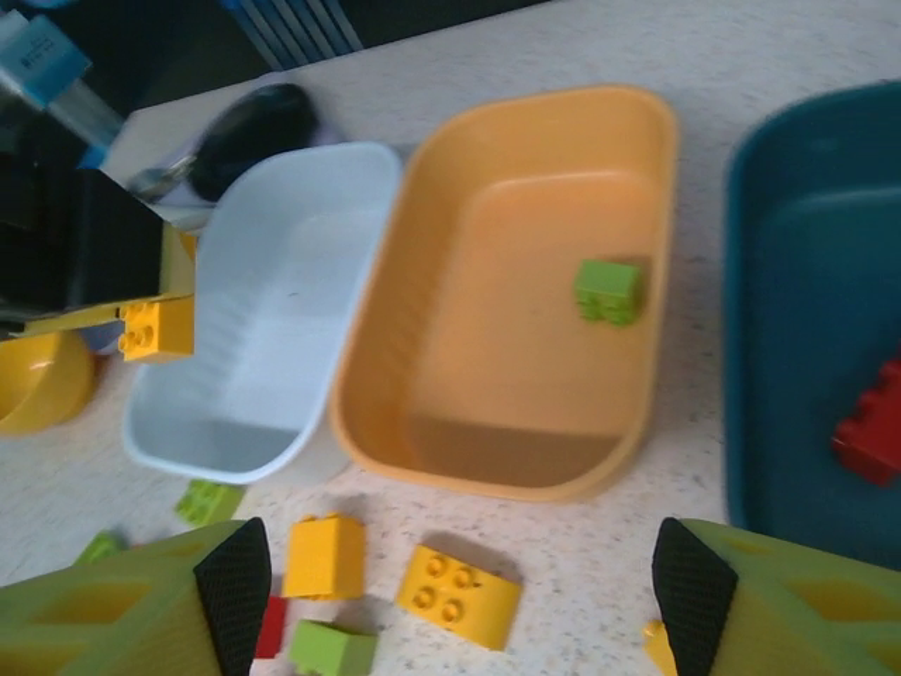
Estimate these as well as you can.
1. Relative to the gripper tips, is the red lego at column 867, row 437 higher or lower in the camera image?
higher
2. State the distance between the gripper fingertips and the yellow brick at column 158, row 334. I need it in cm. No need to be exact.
22 cm
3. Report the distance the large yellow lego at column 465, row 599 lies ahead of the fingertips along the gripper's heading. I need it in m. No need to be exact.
0.12 m
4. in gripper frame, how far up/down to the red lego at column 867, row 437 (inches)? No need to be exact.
down by 2 in
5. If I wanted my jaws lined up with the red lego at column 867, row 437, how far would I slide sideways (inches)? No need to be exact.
right by 6 in
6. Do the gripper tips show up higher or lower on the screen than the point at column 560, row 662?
higher
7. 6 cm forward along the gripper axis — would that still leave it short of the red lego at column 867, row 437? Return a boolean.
true
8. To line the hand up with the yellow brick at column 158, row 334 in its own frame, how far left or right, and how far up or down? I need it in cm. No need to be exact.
left by 14 cm, then down by 4 cm
